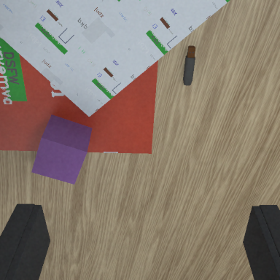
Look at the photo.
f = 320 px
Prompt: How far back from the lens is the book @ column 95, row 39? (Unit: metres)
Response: 0.357 metres from the camera.

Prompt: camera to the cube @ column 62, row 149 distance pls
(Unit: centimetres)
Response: Depth: 38.5 centimetres.

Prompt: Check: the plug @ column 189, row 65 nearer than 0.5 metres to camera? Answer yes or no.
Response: Yes

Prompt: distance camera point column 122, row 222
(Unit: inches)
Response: 21.3 inches or so.

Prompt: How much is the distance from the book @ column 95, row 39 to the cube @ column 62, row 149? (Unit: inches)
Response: Roughly 5.3 inches in a straight line.

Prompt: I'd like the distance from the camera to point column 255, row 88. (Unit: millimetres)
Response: Point column 255, row 88 sits about 407 millimetres away.

